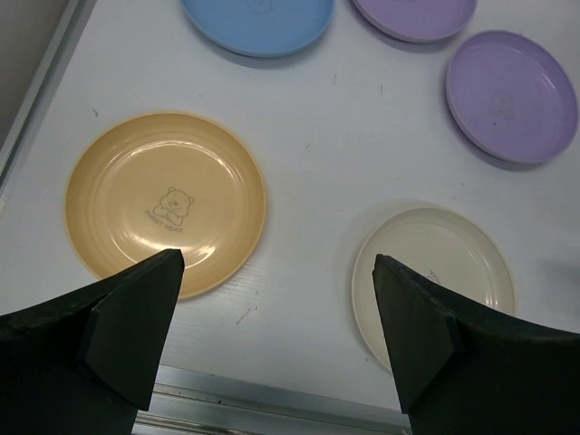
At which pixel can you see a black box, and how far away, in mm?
I can't find the black box in this picture.
